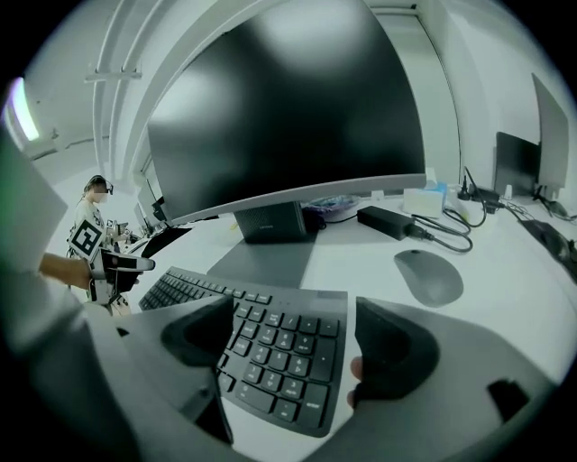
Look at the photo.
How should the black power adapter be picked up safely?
Grip its body, without pulling the cable.
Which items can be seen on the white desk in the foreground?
A monitor on a stand, a keyboard, a mouse, a black power adapter and some cables can be seen on the desk.
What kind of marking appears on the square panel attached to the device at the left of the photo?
The panel bears a black and white square marker pattern.
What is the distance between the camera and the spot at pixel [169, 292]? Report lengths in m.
0.205 metres
